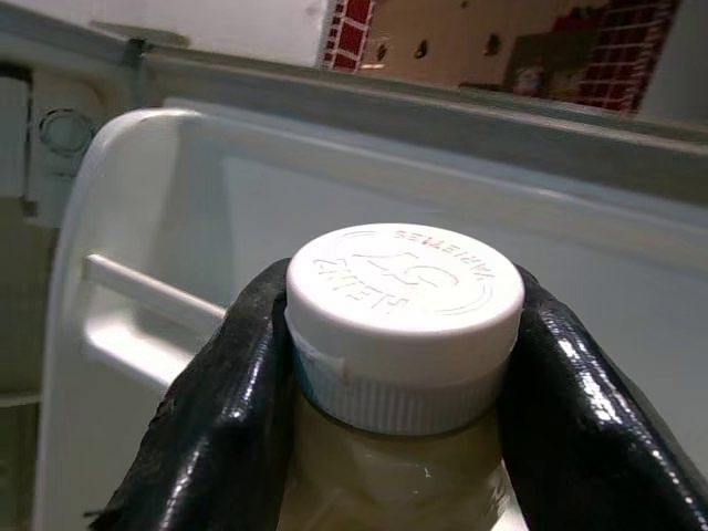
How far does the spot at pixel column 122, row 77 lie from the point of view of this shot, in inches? 12.5
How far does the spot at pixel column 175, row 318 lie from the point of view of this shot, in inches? 8.6
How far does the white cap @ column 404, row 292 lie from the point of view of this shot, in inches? 2.6
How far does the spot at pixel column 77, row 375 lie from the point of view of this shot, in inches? 9.7
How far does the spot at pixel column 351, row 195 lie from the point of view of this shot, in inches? 9.1
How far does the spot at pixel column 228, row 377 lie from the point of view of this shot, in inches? 2.3
